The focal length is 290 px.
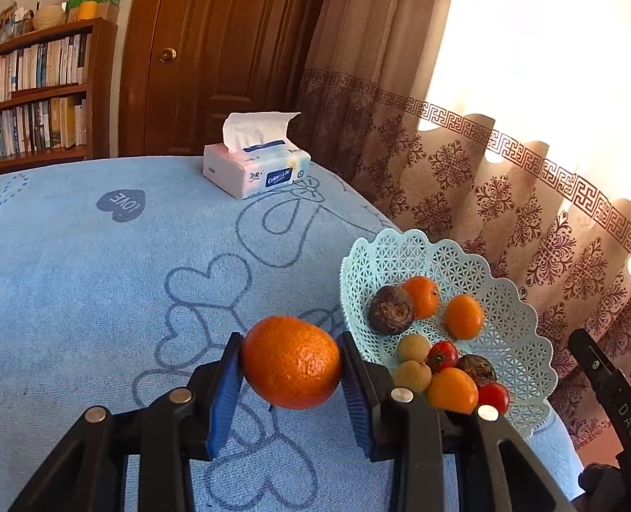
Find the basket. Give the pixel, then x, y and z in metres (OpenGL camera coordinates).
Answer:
(509, 332), at (0.197, -0.074, -0.242)

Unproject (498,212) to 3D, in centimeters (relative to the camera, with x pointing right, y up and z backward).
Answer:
(44.1, 10.6, -60.1)

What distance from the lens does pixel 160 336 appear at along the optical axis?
0.18m

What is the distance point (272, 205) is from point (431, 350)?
24.7cm

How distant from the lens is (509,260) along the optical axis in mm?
543

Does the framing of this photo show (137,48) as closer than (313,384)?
No

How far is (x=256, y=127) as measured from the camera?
1.193 ft

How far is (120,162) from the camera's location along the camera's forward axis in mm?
355

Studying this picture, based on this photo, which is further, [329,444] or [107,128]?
[107,128]

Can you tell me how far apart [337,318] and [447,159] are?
680 millimetres

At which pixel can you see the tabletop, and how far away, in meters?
[79, 293], 0.176 meters

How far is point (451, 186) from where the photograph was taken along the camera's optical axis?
76.1 cm

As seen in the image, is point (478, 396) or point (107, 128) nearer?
point (478, 396)

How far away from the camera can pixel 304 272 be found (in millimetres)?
273

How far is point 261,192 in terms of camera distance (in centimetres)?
37.6

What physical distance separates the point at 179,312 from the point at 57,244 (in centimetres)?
15.7

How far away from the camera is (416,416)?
0.07 meters

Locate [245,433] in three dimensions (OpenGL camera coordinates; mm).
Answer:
(-39, -104, -145)

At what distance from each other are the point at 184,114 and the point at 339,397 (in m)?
1.30
